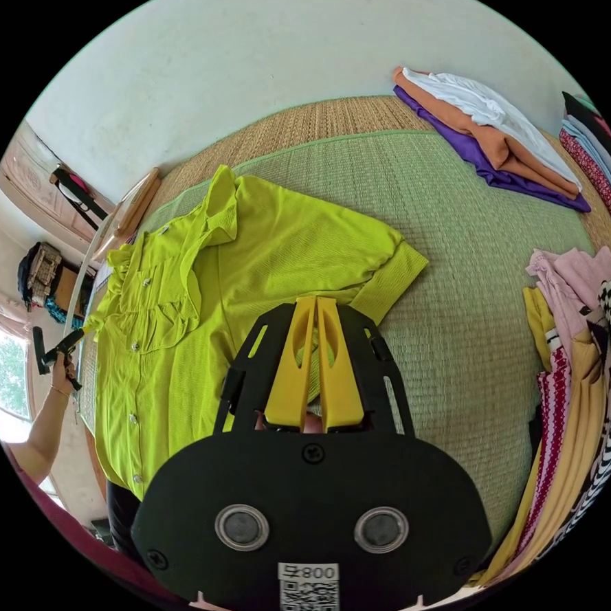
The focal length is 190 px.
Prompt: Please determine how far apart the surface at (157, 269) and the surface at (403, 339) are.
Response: 49.0 cm

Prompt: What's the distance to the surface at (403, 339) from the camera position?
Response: 17.8 cm

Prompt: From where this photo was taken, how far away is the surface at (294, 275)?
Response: 23.7 cm

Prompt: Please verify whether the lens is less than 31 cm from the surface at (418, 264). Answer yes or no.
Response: yes

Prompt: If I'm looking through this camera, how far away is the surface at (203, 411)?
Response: 22.3 cm

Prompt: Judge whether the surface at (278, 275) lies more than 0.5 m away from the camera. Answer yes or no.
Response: no

